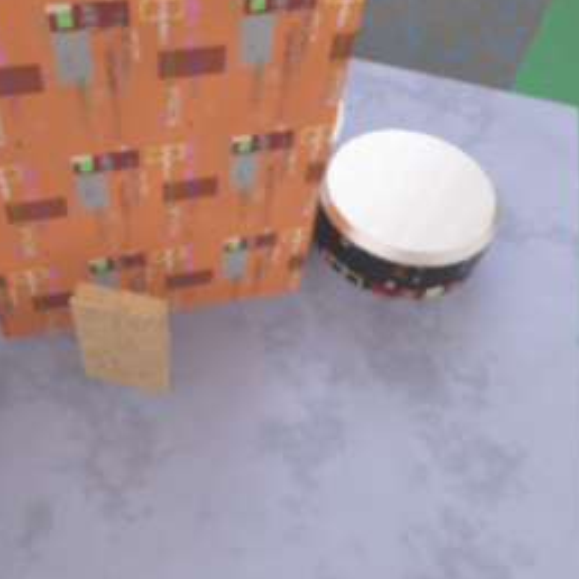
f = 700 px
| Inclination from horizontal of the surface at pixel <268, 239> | 90° |
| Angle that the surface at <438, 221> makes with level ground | 0° |
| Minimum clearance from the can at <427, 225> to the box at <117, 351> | 9.3 cm |
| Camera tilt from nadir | 37° |
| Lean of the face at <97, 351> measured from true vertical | 0° |
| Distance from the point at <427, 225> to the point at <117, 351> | 14.6 cm |
